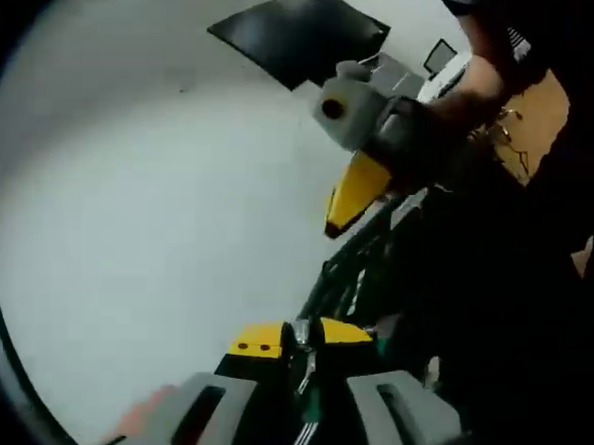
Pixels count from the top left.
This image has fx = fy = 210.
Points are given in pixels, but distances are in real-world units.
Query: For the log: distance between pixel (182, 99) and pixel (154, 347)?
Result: Approx. 60 inches.
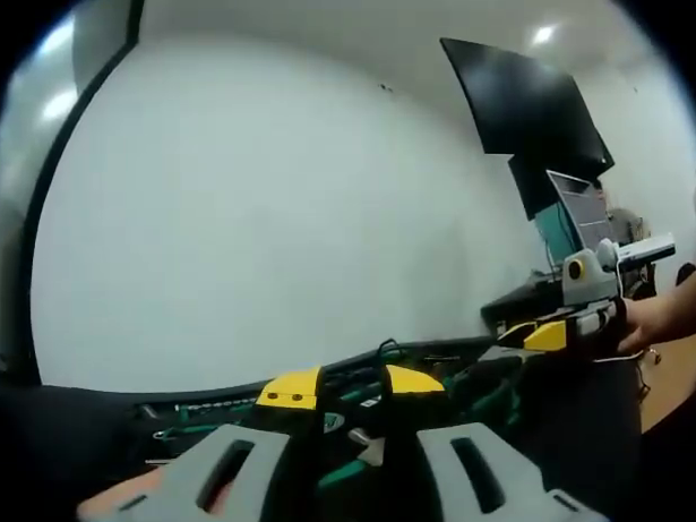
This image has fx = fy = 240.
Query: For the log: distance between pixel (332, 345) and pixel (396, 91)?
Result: Approx. 65 inches.
